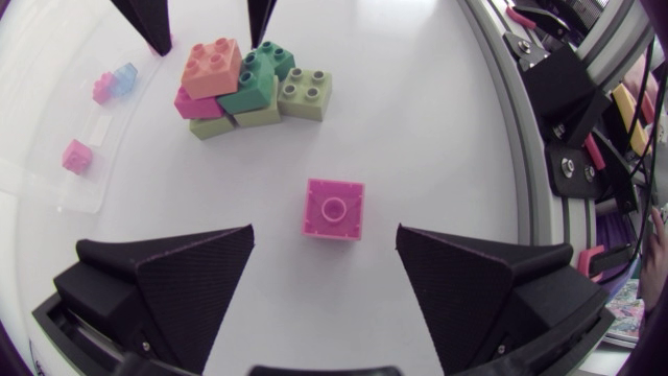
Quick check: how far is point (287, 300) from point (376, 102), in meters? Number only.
0.152
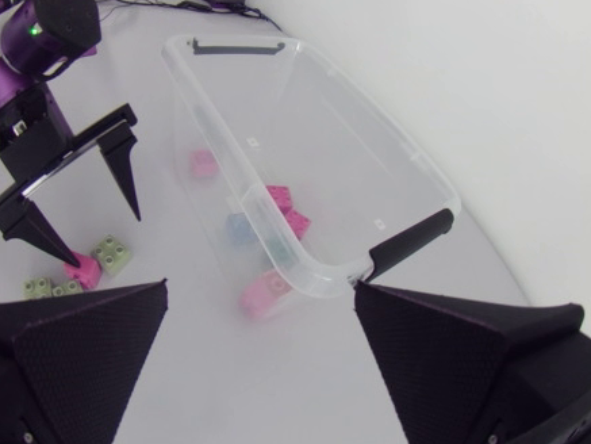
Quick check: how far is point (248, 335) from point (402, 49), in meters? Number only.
0.645
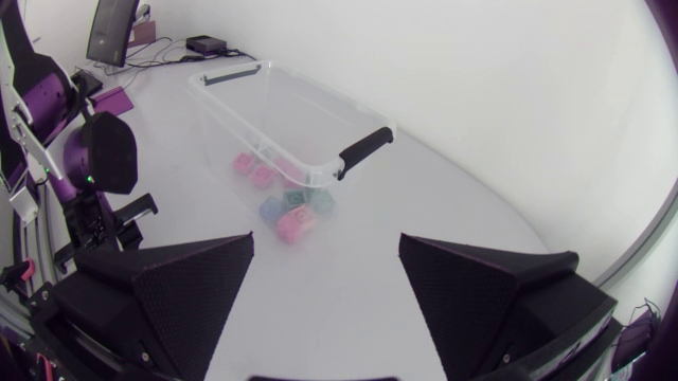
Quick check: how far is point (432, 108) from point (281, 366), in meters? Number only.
0.686
